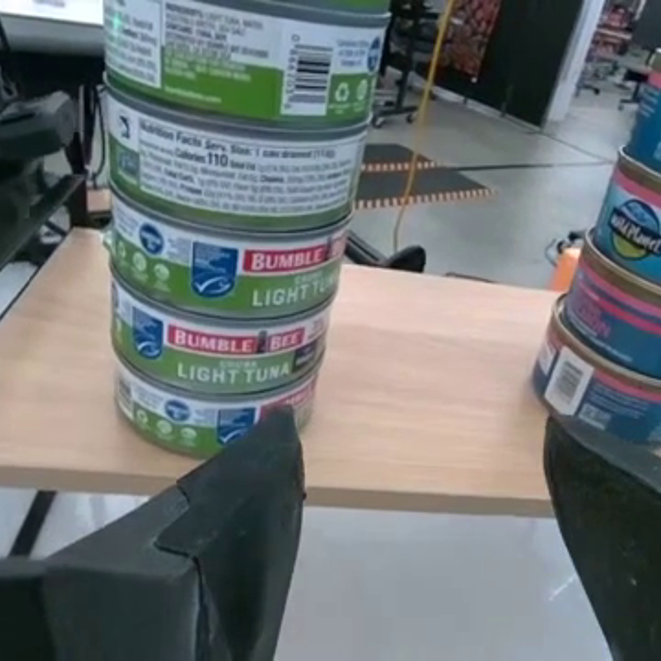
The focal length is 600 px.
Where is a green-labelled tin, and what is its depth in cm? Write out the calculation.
Pixel: (230, 175)
Opposite edges: (108, 149), (355, 185)
Size in pixels = sqrt((355 - 108)**2 + (185 - 149)**2) = 250 px
Actual size ~ 7.3 cm
Distance from the camera = focal length * actual size / size in pixels = 600 * 7.3 / 250 = 17.5 cm
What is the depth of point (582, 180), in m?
4.58
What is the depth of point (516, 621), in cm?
36.5
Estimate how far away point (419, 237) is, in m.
3.06
